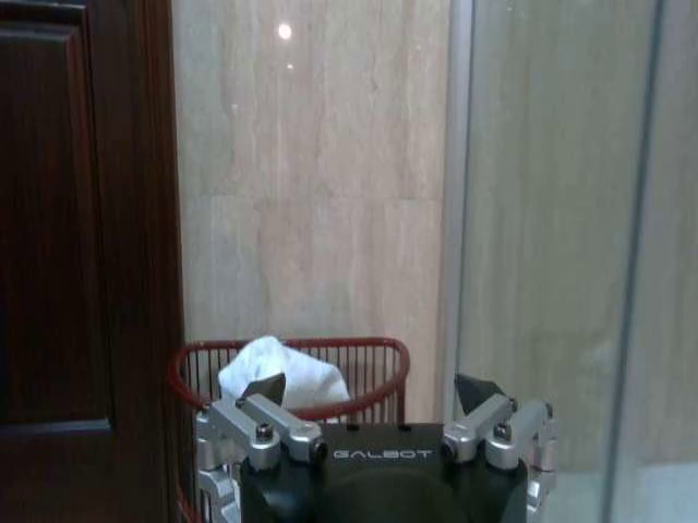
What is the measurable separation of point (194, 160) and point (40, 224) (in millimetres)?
335

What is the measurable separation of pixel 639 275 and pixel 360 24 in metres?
0.505

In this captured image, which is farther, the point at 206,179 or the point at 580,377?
the point at 206,179

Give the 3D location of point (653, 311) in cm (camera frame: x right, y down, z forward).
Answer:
(29.8, 3.3, 34.3)

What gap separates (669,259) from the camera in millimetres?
330

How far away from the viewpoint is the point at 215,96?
24.24 inches

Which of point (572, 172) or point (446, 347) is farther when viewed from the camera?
point (446, 347)

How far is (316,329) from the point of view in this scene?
66.6 centimetres

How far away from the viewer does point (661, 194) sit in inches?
13.30

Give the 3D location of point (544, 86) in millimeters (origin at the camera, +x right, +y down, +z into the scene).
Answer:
(280, -194, 507)

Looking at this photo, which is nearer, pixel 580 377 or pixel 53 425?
pixel 580 377

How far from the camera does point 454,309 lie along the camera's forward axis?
641mm

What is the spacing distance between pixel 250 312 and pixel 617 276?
1.793ft

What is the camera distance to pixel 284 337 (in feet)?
2.164

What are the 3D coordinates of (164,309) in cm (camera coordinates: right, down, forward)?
(-33.3, 5.9, 63.3)

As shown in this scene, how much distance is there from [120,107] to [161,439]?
507 millimetres

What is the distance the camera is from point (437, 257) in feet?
2.153

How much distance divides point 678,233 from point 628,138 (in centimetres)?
9.5

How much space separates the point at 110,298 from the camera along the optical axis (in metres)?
0.700

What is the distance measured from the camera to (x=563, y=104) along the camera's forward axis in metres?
0.471

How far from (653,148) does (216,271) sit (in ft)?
2.056
